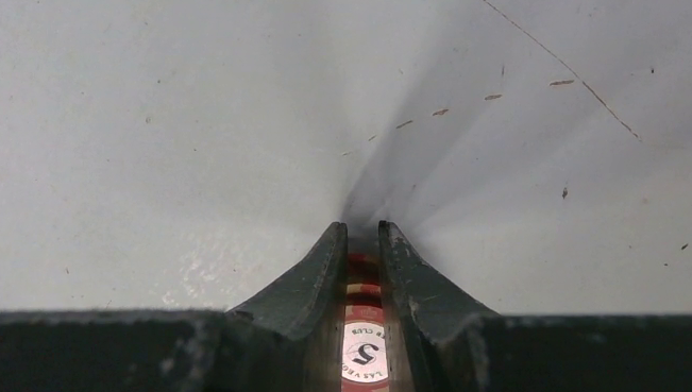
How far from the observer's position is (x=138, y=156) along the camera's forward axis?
0.150 m

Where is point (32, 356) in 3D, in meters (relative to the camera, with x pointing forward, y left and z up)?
(0.034, 0.022, -0.011)

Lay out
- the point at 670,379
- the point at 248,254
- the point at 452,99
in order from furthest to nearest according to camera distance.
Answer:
the point at 248,254 > the point at 452,99 > the point at 670,379

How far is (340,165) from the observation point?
14.3cm

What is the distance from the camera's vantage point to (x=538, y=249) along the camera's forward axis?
0.484 ft

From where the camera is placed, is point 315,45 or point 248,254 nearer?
point 315,45

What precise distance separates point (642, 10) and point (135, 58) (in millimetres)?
143

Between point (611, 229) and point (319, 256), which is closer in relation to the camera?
point (319, 256)

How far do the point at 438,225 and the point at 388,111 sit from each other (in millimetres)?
41

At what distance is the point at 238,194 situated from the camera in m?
0.152

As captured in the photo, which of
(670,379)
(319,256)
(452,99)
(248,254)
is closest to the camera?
(670,379)

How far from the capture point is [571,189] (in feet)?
0.452

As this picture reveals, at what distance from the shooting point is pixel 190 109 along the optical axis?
0.464ft

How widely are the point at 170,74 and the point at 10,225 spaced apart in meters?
0.088

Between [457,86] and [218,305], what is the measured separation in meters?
0.116

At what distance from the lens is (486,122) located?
0.132 metres

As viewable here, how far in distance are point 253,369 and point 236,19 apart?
4.37 inches

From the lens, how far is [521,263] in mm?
151

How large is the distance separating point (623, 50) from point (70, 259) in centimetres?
19.4

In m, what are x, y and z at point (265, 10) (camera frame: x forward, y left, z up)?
(0.126, 0.023, 0.052)

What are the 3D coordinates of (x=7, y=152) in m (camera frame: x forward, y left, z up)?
(0.155, 0.113, 0.015)

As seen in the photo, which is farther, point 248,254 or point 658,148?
point 248,254

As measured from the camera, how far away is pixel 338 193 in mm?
148
